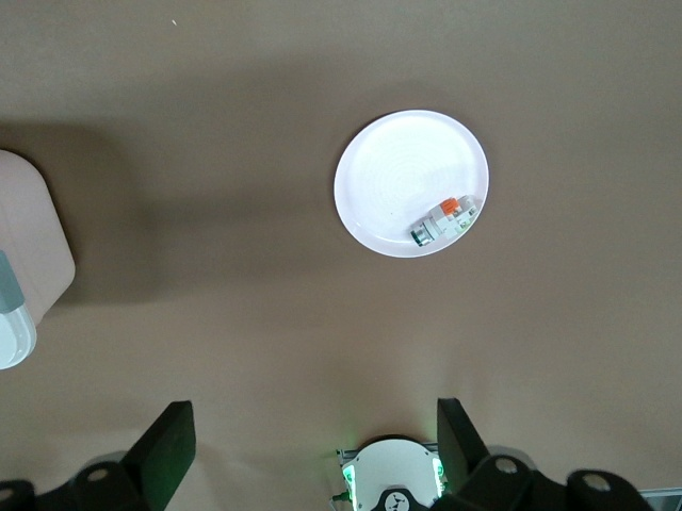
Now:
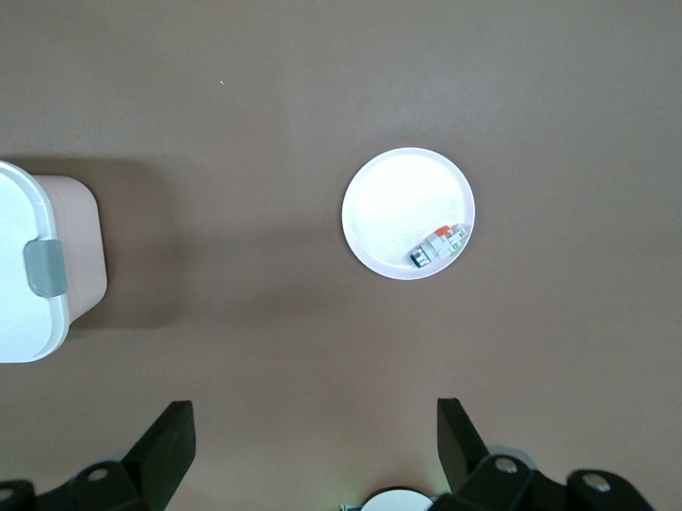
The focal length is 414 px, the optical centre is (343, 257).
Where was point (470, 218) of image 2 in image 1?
[482, 191]
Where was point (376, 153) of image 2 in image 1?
[374, 113]
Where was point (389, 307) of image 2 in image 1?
[386, 281]
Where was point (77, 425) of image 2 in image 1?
[72, 391]
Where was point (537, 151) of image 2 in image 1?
[569, 109]
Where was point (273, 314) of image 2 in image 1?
[261, 290]
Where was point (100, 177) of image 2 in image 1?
[41, 145]
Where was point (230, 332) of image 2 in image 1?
[217, 307]
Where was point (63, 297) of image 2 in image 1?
[22, 308]
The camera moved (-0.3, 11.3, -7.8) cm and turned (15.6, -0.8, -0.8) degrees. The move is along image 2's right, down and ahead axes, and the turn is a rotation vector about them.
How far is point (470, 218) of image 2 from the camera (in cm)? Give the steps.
Same point in image 1: (482, 191)
Lens distortion: small
Without the rotation = (482, 191) rotated by (-15.6, 0.8, 0.8) degrees = (488, 306)
Disparity in y = 306 - 218 = 88 px
Pixels from centre = 306 - 257 = 49 px
Depth = (focal length × move down - pixels from centre × move ahead) / disparity = (414 × 11.3 - 49 × (-7.8)) / 88 = (4678.2 - (-382.2)) / 88 = 5060.4 / 88 = 57.5 cm
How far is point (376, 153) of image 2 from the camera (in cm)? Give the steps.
Same point in image 1: (374, 113)
Lens distortion: small
Without the rotation = (374, 113) rotated by (-15.6, 0.8, 0.8) degrees = (379, 231)
Disparity in y = 231 - 153 = 78 px
Pixels from centre = 231 - 257 = -26 px
Depth = (focal length × move down - pixels from centre × move ahead) / disparity = (414 × 11.3 - (-26) × (-7.8)) / 78 = (4678.2 - 202.8) / 78 = 4475.4 / 78 = 57.4 cm
